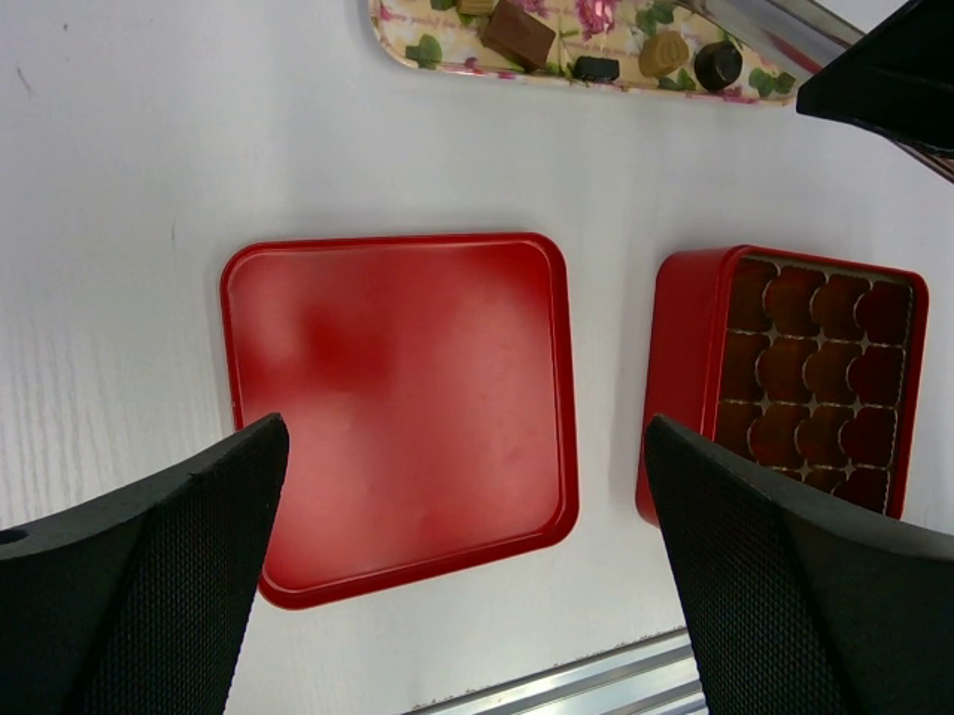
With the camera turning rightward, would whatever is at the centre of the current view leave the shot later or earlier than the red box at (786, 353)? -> earlier
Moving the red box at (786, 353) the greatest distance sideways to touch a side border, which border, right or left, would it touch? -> left
